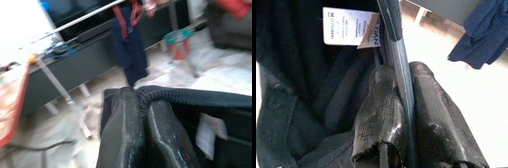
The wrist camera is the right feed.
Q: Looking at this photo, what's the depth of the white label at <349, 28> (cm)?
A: The camera sees the white label at <349, 28> at a depth of 11.2 cm.
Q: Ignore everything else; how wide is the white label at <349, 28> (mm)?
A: The estimated width of the white label at <349, 28> is 22 mm.
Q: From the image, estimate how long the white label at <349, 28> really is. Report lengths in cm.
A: The estimate for the length of the white label at <349, 28> is 3.4 cm.
